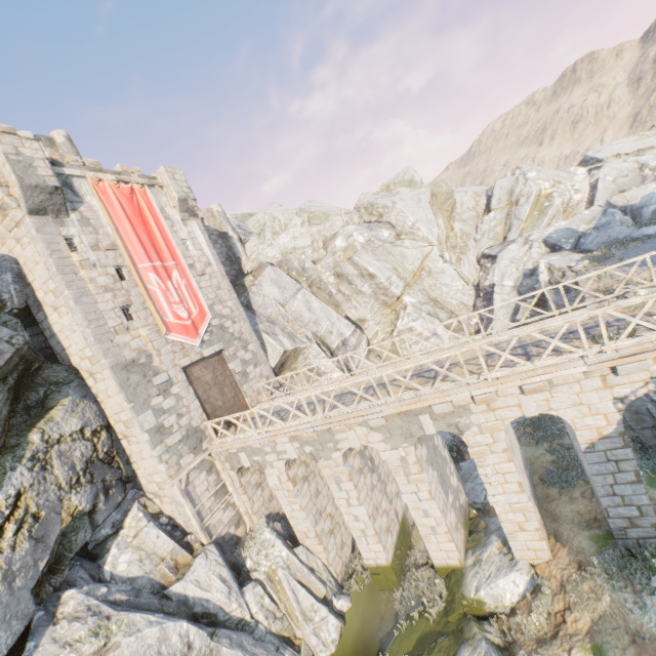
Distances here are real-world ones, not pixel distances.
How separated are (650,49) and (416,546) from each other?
119398 mm

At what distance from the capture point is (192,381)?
16.4m

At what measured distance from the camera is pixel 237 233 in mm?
28953

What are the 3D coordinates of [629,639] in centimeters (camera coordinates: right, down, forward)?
(758, 781, 823)

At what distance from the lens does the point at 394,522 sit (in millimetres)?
15133

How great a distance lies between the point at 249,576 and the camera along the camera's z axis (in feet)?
46.9

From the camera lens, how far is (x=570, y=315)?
11969 mm

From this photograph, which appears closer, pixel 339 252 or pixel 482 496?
pixel 482 496

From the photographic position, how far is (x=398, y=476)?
40.4ft

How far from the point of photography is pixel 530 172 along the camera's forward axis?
27.2 meters

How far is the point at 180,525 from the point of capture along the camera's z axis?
14.4 m

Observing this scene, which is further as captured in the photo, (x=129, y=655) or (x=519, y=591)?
(x=519, y=591)

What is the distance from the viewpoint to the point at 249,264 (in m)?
27.1

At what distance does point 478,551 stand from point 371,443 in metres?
5.85

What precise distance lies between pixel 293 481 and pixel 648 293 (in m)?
14.9

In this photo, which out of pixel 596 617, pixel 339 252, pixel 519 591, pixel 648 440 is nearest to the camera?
pixel 596 617

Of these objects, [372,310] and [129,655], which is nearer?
[129,655]

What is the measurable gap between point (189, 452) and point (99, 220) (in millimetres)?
11266

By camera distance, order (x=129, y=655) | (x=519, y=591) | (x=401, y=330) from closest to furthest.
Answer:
(x=129, y=655) < (x=519, y=591) < (x=401, y=330)

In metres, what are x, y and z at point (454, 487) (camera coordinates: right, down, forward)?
(5.61, 7.06, 14.53)

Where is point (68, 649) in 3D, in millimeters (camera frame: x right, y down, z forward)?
(-7383, 9131, 9320)

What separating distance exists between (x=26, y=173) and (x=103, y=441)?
10.8 m

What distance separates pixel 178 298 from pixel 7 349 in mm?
6751
